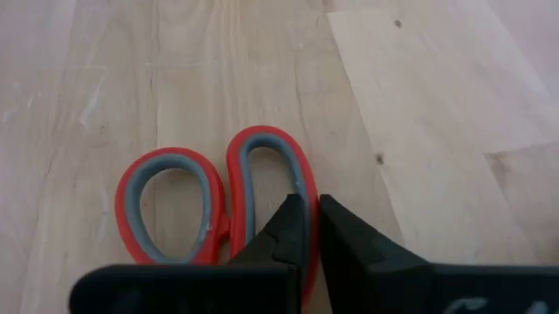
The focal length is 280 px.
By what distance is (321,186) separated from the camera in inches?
4.34

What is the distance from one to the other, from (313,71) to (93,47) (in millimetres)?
111

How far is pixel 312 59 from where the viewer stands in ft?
0.45

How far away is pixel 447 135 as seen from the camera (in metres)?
0.12

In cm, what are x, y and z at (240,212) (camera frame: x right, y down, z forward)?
(-1.4, 1.9, 9.7)

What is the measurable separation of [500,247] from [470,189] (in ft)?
0.07

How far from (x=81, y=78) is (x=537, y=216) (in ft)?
0.67

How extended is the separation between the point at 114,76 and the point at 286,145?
9.3 cm

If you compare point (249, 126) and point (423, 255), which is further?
point (249, 126)

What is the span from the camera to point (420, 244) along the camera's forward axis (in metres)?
0.10

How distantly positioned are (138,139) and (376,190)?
3.95 inches

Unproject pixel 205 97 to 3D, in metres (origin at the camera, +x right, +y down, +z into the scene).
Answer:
(-0.034, -0.028, 0.128)

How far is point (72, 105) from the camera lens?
12.7cm

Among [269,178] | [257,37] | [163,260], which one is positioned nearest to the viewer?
[163,260]

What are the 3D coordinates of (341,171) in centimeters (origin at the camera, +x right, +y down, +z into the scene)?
(2.4, 0.5, 11.3)

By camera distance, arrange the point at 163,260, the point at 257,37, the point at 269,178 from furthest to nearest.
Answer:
1. the point at 257,37
2. the point at 269,178
3. the point at 163,260

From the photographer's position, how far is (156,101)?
0.13 m

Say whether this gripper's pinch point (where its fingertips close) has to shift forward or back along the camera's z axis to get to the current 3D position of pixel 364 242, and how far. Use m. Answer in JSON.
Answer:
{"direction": "back", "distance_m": 0.042}

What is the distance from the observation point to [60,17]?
0.15m

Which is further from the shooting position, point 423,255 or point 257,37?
point 257,37

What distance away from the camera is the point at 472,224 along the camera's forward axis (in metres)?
0.10

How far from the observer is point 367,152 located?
0.12m

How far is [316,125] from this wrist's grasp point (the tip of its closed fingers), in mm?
35

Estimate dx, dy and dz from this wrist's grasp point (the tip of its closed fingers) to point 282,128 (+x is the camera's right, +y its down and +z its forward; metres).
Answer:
(-0.010, -0.031, 0.012)

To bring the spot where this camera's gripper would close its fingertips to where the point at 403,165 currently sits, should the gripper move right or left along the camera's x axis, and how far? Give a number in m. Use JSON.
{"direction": "right", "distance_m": 0.039}

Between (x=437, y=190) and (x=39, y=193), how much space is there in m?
0.16
